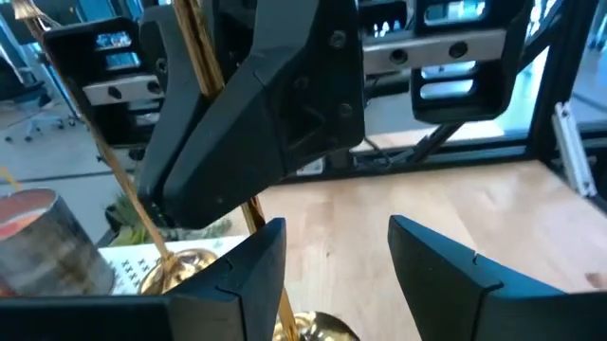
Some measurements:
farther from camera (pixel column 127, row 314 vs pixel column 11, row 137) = pixel column 11, row 137
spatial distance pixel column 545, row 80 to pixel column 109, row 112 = 60.4 centimetres
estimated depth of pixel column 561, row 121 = 49.1 centimetres
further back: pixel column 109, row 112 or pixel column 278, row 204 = pixel column 278, row 204
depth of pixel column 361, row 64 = 10.0 centimetres
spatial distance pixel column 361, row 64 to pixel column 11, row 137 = 522.1 centimetres
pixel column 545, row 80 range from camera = 49.0 centimetres
